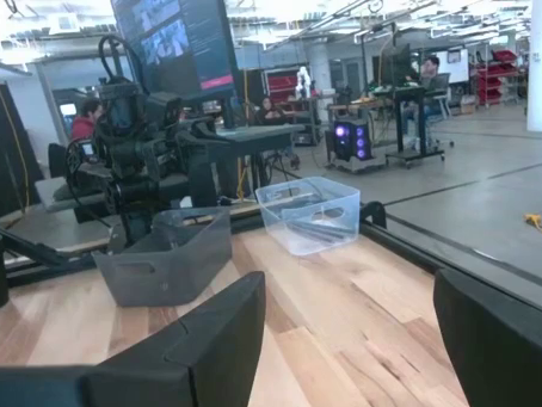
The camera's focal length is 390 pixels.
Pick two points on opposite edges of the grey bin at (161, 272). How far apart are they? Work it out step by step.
Actual size ≈ 19.4 cm
Edges: (110, 289), (230, 229)
Size in pixels = √((230 − 110)² + (289 − 229)²) = 134 px
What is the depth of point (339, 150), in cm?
448.1
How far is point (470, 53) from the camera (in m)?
5.077
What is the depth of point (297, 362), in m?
0.383
